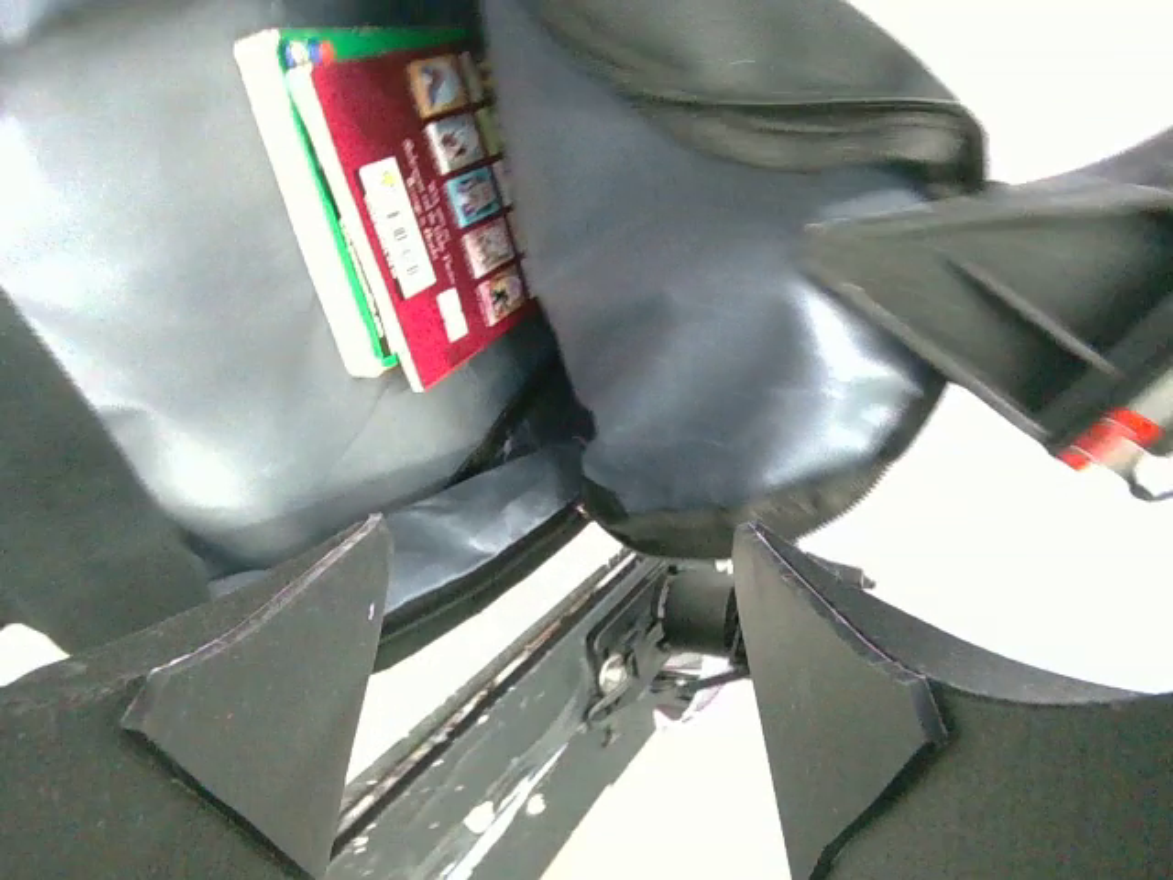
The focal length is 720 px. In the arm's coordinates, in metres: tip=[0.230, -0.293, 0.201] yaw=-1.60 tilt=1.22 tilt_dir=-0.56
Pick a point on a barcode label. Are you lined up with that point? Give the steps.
Barcode label: at (396, 228)
Where the gripper would land if lowered vertically: (169, 522)
Error right in the picture ≈ 0.072 m
Error up in the picture ≈ 0.120 m
Picture right, in the arm's axes = (cos(yaw), sin(yaw)) = (cos(-1.60), sin(-1.60)) = (-0.029, -1.000)
Picture up, in the arm's axes = (-sin(yaw), cos(yaw)) = (1.000, -0.029)
Move = error right × picture right + error up × picture up = 0.072 × (-0.029, -1.000) + 0.120 × (1.000, -0.029) = (0.118, -0.075) m
Goal = tip + move = (0.230, -0.293) + (0.118, -0.075) = (0.348, -0.368) m
Length of the move = √(0.118² + (-0.075)²) = 0.140 m
Lined up (within 0.02 m)? 0.140 ≥ 0.02, so no
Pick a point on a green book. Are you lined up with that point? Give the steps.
Green book: at (266, 55)
Where the gripper would land if lowered vertically: (169, 522)
Error right in the picture ≈ 0.016 m
Error up in the picture ≈ 0.170 m
Picture right, in the arm's axes = (cos(yaw), sin(yaw)) = (cos(-1.60), sin(-1.60)) = (-0.029, -1.000)
Picture up, in the arm's axes = (-sin(yaw), cos(yaw)) = (1.000, -0.029)
Move = error right × picture right + error up × picture up = 0.016 × (-0.029, -1.000) + 0.170 × (1.000, -0.029) = (0.170, -0.021) m
Goal = tip + move = (0.230, -0.293) + (0.170, -0.021) = (0.400, -0.314) m
Length of the move = √(0.170² + (-0.021)²) = 0.171 m
Lined up (within 0.02 m)? 0.171 ≥ 0.02, so no
